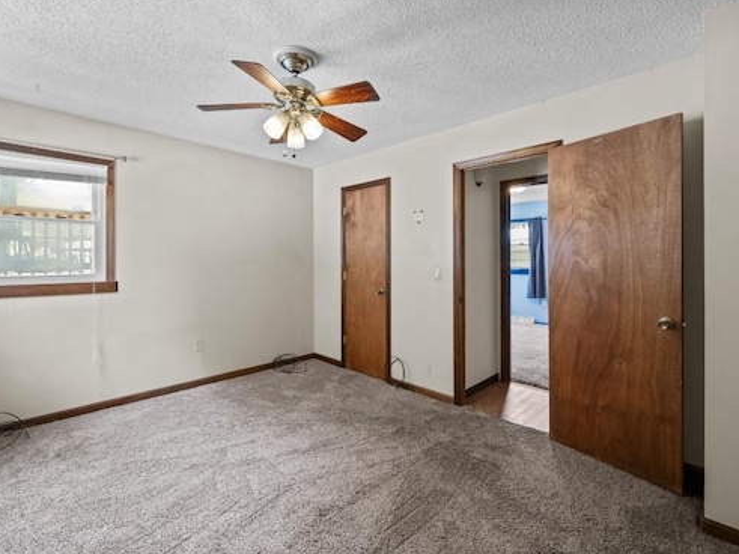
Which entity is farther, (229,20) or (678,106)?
(678,106)

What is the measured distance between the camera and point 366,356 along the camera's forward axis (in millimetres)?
4050

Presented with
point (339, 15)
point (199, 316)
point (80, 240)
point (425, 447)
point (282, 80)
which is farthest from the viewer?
point (199, 316)

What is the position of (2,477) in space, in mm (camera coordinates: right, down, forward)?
(-2092, 1142, 2047)

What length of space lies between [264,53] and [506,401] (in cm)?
325

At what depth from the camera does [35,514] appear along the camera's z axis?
5.82 ft

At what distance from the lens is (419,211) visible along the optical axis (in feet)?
11.6

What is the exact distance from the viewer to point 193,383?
140 inches

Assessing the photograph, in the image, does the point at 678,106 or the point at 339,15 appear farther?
the point at 678,106

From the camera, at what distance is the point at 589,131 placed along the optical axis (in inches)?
101

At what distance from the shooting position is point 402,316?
146 inches

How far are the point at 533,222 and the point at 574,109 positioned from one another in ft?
15.8

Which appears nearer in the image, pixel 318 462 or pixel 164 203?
pixel 318 462

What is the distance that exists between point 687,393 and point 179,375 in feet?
12.7

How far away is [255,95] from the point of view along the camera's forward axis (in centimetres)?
252

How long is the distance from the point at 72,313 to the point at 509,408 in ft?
12.0

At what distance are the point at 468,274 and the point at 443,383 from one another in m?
1.00

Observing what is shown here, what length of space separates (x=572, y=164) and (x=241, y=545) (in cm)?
277

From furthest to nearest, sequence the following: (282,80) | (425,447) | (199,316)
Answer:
(199,316) > (425,447) > (282,80)

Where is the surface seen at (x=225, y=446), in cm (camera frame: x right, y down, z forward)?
(-98, 114, 248)

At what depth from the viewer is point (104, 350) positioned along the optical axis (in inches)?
120

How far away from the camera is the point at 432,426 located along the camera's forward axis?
2.82 meters

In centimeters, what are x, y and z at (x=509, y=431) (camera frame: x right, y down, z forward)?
(101, 112, 277)
